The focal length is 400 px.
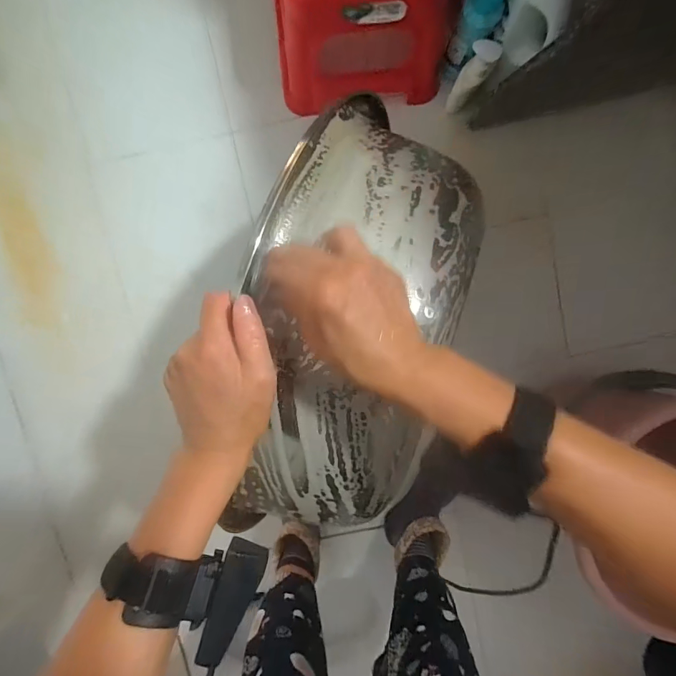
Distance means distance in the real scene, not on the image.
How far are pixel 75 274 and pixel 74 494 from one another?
482 mm

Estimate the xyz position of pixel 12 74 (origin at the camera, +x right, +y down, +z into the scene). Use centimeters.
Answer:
(-64.1, -51.8, 78.8)

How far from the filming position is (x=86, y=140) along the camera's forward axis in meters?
0.83

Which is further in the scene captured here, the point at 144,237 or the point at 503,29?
the point at 144,237

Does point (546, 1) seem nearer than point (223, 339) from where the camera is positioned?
No

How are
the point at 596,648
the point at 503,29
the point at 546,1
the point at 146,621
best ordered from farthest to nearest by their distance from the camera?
the point at 596,648
the point at 503,29
the point at 546,1
the point at 146,621

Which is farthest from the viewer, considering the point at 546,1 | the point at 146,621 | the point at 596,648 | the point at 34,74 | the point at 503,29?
the point at 596,648

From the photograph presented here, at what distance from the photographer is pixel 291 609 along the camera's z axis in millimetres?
619

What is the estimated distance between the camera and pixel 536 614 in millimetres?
972

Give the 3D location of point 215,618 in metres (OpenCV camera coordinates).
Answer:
(-0.079, 0.181, 0.259)

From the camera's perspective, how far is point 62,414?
88.1 centimetres

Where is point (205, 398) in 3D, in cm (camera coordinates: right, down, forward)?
(-8.9, 4.1, 26.8)

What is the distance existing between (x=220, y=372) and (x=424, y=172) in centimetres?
26.2

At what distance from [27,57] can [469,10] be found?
83.3 cm

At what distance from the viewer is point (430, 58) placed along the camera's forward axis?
2.299 feet

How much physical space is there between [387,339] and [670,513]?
0.17 metres

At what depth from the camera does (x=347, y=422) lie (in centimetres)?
33.4

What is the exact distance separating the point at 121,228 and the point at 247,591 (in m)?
0.83

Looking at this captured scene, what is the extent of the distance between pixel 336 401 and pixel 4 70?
0.98 meters

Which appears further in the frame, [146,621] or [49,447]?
[49,447]

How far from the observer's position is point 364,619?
3.371 ft

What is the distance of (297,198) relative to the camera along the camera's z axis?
1.093 feet

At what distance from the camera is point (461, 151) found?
849 mm
